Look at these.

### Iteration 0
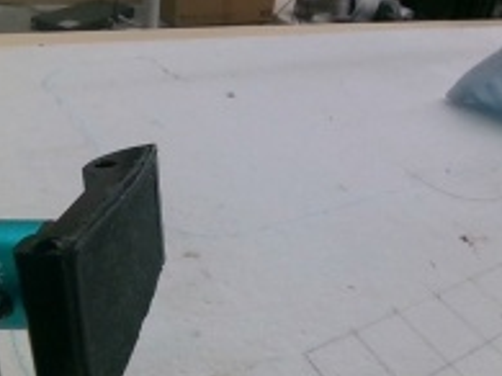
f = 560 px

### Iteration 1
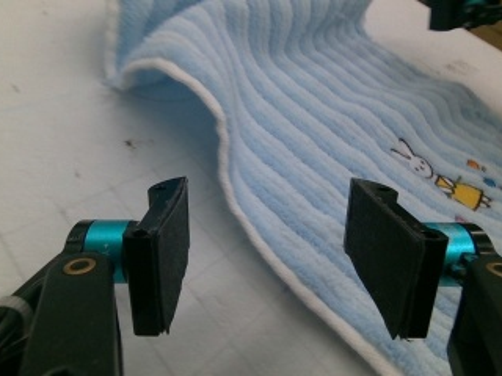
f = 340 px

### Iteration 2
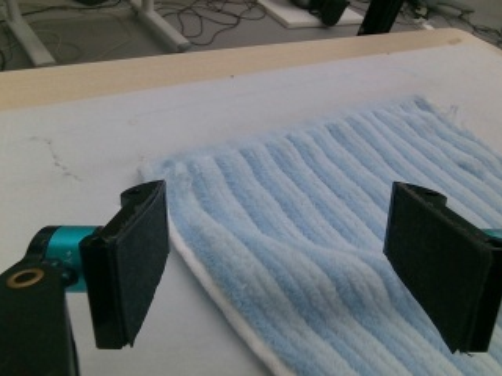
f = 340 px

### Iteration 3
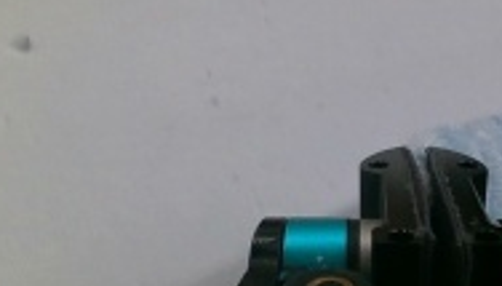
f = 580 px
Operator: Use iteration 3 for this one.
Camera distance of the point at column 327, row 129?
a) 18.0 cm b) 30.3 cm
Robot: a)
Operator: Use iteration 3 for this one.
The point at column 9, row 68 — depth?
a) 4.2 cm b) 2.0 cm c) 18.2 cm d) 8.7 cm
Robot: c)
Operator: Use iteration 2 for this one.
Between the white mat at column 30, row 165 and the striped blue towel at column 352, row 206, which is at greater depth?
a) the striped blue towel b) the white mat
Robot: a)
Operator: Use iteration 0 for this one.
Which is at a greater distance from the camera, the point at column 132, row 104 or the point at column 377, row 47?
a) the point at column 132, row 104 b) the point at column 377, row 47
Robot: b)
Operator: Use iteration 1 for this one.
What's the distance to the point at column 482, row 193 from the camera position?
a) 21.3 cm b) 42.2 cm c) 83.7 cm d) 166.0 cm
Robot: a)
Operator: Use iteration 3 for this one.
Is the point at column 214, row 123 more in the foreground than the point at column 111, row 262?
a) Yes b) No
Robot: b)
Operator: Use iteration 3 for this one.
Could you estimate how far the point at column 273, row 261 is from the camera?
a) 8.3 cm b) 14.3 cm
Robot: a)
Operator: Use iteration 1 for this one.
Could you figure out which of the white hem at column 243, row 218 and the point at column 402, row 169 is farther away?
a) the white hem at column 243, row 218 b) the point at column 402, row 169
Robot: b)
